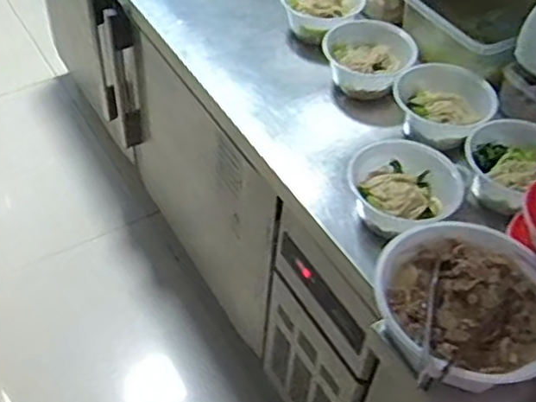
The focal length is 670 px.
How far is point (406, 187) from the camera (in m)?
1.009
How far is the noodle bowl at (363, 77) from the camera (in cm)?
129.1
